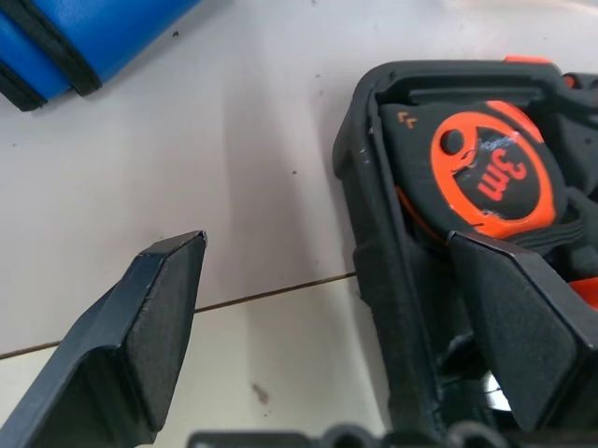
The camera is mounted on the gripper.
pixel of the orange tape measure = (486, 172)
